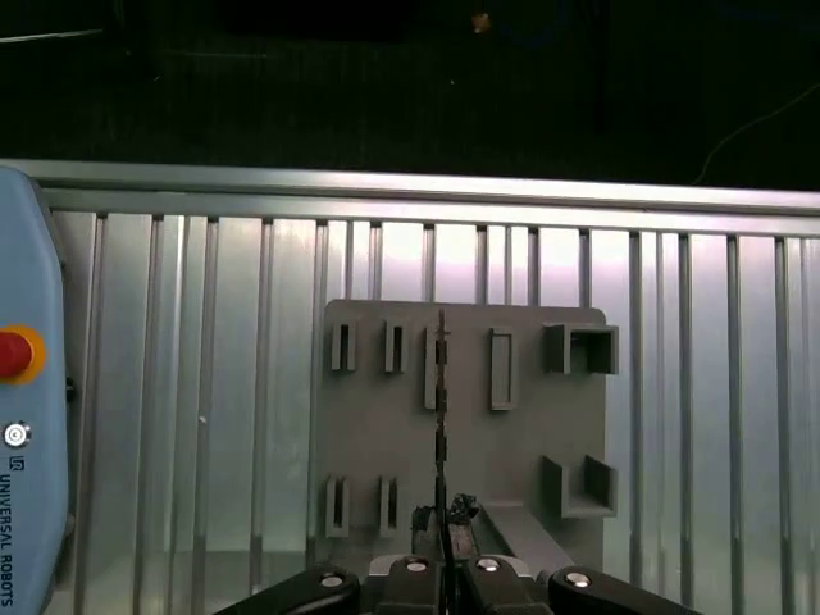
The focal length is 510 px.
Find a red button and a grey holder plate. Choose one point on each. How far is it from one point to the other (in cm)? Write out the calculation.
Red button: pixel (21, 361), depth ≈ 30.2 cm
Grey holder plate: pixel (528, 368), depth ≈ 37.0 cm
Offset in the image plane ≈ 32.1 cm
Depth offset = 37.0 - 30.2 = 6.8 cm
Total distance = sqrt(offset in the image plane^2 + depth offset^2) = sqrt(32.1^2 + 6.8^2) = 32.8 cm
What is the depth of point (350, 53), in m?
1.177
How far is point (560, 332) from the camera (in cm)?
34.1
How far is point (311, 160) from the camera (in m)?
1.142
